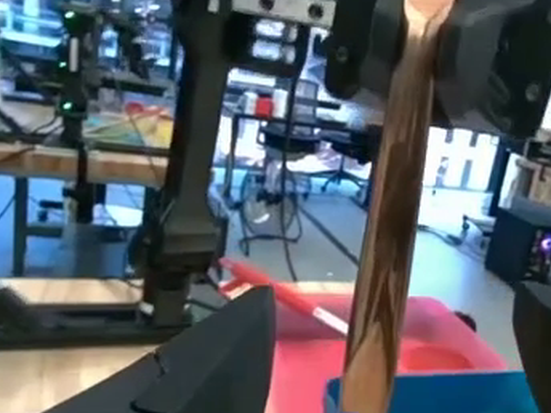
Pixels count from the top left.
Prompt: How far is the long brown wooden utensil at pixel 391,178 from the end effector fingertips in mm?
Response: 41 millimeters

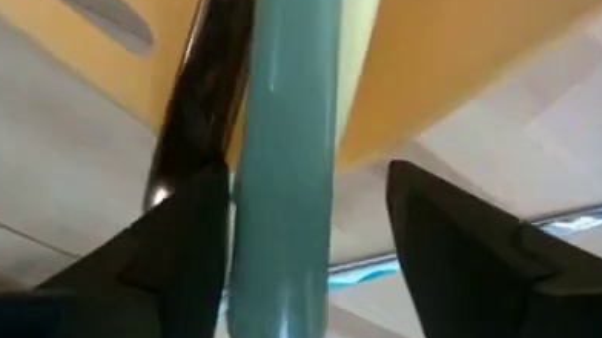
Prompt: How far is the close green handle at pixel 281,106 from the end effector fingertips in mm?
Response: 30 millimeters

